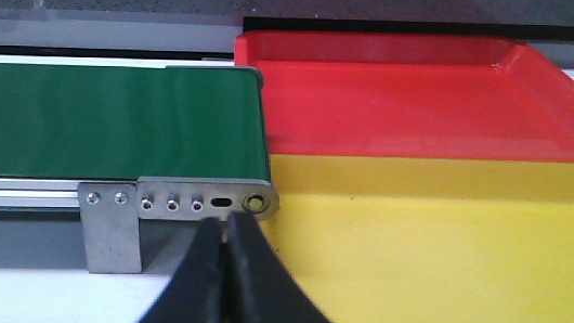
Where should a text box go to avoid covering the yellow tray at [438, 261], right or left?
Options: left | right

left

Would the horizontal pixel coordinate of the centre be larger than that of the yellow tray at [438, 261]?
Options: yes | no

no

